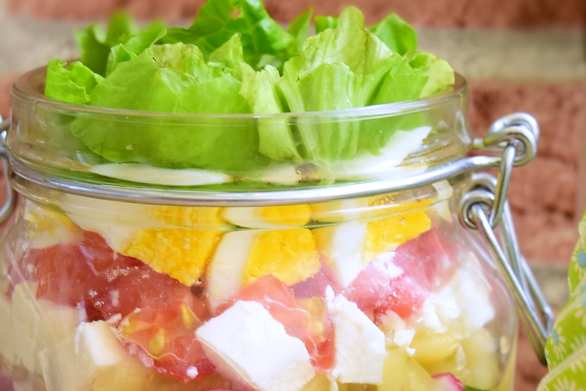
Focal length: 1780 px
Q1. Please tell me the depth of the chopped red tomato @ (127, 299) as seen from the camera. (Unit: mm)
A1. 406

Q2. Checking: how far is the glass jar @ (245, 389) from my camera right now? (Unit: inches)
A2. 15.7

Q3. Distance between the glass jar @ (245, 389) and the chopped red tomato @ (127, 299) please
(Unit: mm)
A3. 35

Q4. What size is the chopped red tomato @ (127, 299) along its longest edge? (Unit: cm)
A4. 4.8

